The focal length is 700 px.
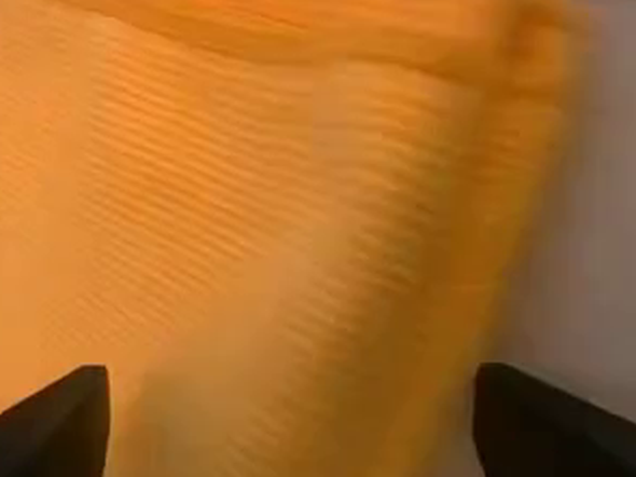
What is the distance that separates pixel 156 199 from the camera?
12.8 cm

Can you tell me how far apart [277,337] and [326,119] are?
35 millimetres

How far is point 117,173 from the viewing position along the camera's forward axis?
134mm

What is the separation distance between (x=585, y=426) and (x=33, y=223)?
4.48 inches

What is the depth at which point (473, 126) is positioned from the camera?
10.4cm

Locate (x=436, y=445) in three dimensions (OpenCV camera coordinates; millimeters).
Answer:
(18, 32, 110)

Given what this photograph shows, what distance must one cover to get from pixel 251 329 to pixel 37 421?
4.2cm

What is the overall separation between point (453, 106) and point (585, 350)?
3.9cm

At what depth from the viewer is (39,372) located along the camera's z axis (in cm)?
14.3

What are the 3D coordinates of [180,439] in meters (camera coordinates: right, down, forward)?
(-0.024, 0.035, 0.120)

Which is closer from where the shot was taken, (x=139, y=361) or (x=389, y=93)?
(x=389, y=93)

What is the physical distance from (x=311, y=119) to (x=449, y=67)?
2.3 centimetres

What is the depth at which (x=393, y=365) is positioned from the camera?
10.7 centimetres

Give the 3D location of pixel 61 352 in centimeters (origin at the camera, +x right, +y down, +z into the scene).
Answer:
(-5.3, 2.4, 14.0)

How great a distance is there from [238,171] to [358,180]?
0.080 feet

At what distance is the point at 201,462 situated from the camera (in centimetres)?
11.7

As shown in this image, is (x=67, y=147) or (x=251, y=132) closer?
(x=251, y=132)

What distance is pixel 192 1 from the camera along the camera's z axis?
0.126 metres

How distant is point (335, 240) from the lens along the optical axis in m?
0.107

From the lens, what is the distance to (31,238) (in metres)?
0.146

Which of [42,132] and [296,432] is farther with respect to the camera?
[42,132]
